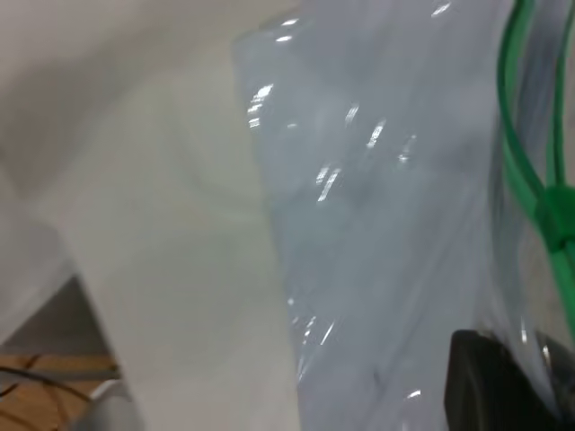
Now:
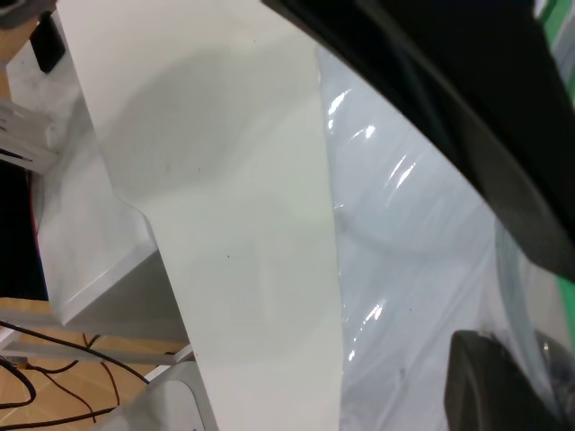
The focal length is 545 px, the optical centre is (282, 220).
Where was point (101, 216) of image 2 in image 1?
[26, 232]
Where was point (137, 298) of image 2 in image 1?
[72, 314]
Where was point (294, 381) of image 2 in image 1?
[226, 385]
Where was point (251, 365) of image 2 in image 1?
[182, 374]
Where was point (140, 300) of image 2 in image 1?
[76, 315]
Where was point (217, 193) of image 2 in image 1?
[136, 201]
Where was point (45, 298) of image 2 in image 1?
out of view
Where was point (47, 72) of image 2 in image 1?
out of view
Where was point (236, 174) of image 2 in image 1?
[154, 180]
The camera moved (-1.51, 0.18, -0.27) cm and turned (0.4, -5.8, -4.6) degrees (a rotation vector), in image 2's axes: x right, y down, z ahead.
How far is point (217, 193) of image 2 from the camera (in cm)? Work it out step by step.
Match in image 1: (136, 201)
Lens distortion: small
Without the rotation = (136, 201) rotated by (-0.4, 5.8, 4.6) degrees = (196, 196)
Disparity in x = 196 - 217 = -21 px
Pixels from centre = 196 - 282 = -86 px
Depth = (focal length * move right - pixels from centre * move ahead) / disparity = (545 * (-1.51) - (-86) * (-0.27)) / (-21) = (-822.95 - 23.22) / (-21) = -846.17 / (-21) = 40.3 cm
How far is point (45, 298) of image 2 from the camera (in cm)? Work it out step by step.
Match in image 1: out of view, so can't triangulate
Depth: about 112.2 cm
